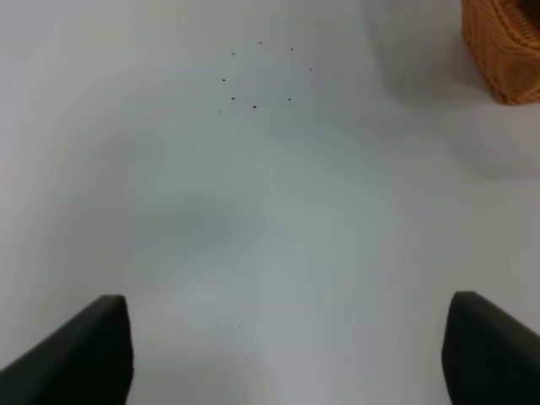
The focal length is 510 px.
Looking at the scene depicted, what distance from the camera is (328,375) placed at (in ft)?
1.13

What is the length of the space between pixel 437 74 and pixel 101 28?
348 mm

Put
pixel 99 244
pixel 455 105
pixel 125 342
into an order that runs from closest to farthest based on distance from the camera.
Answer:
pixel 125 342 < pixel 99 244 < pixel 455 105

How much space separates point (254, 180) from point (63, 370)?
0.35 meters

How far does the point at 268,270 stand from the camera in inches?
15.23

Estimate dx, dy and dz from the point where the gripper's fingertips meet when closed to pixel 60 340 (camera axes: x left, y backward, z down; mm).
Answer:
(44, 26, -5)

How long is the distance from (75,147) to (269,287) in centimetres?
22.3

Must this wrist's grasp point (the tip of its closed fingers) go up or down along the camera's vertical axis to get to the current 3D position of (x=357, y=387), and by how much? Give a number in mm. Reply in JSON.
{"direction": "down", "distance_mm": 90}

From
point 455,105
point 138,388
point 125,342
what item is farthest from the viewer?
point 455,105

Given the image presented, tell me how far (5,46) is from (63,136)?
0.502ft

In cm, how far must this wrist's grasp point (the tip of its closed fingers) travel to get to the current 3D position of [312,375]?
23.7

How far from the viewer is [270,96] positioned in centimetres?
48.2

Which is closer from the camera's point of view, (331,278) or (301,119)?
(331,278)

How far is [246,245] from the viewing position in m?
0.40

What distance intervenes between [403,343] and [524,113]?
9.48 inches

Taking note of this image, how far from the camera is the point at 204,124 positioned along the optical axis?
46.7 cm

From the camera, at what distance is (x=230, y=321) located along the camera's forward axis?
1.205 feet

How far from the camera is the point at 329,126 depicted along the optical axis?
45.8cm

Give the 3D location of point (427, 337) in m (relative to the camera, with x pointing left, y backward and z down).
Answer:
(-0.105, -0.354, 0.090)

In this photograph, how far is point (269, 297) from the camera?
1.231 ft

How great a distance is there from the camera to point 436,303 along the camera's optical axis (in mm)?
367

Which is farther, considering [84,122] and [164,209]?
[84,122]

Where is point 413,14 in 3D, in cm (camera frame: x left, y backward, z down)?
(-14.2, -53.1, -19.6)

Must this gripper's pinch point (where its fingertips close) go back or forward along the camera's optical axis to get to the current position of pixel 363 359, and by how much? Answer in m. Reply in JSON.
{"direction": "forward", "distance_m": 0.224}

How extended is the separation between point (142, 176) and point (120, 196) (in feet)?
0.08

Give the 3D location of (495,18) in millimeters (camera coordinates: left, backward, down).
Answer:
(-163, -382, -138)
